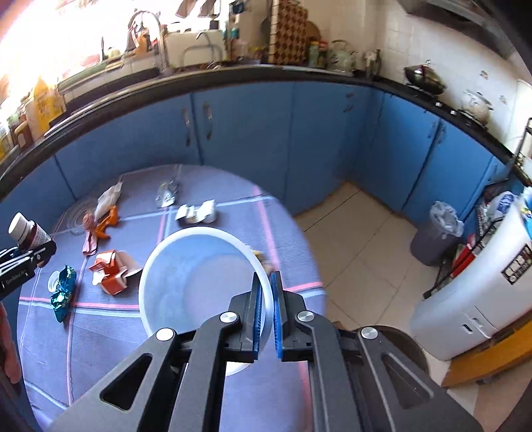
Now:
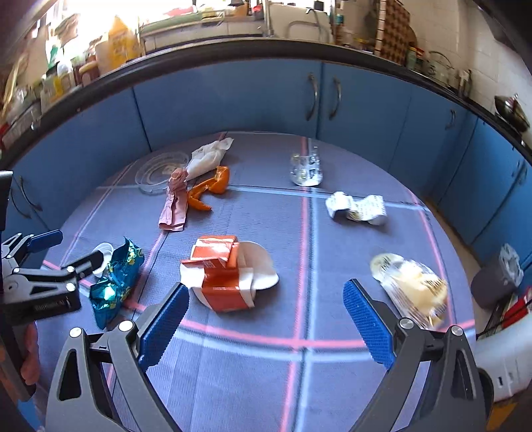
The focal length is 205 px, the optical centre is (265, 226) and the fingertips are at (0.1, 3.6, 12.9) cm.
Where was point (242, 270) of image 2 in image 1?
[121, 268]
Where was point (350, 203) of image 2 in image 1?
[189, 211]
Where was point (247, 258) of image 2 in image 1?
[122, 261]
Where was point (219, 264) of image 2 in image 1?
[105, 265]
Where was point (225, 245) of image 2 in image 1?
[108, 255]
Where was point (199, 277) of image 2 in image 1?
[101, 276]
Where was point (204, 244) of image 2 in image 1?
[99, 256]
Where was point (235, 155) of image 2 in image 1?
[126, 193]
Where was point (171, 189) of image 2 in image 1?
[86, 228]
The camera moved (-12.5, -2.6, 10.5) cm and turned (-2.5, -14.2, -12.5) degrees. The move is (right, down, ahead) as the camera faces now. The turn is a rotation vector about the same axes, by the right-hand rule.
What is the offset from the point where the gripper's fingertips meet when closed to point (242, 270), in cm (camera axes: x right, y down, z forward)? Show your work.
In image 1: (121, 268)
Lens distortion: too large to triangulate
Depth ~ 16.1 cm
Right of the camera = (x - centre x) * depth / focal length = (242 - 265) * 16.1 / 205 = -1.8 cm
Down from the camera = (y - centre y) * depth / focal length = (270 - 226) * 16.1 / 205 = 3.5 cm
From the fingertips = (right, down, depth) - fingertips = (-1.8, 3.5, 16.1) - (0.1, 3.6, 12.9) = (-1.9, -0.1, 3.2) cm
If I closed now, would that point be between the fingertips? no
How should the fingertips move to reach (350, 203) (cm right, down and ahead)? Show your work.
In image 1: (189, 211)
Lens distortion: too large to triangulate
Depth ~ 21.1 cm
Right of the camera ~ 9.4 cm
Down from the camera ~ -2.5 cm
From the fingertips = (right, down, depth) - fingertips = (9.4, -2.5, 21.1) - (0.1, 3.6, 12.9) = (9.3, -6.1, 8.2) cm
If I closed now, would that point be between the fingertips? no
